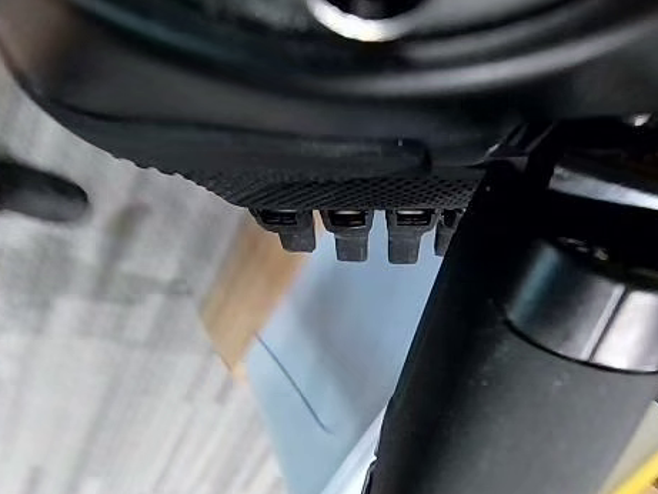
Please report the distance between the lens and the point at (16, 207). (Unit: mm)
Around 571 mm.
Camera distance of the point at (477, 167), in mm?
It's about 59 mm away.
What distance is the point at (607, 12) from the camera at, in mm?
Close to 39 mm.
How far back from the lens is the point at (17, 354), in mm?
677 mm.
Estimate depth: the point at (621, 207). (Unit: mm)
48 mm from the camera.
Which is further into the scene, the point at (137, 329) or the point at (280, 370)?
The point at (137, 329) is the farther one.
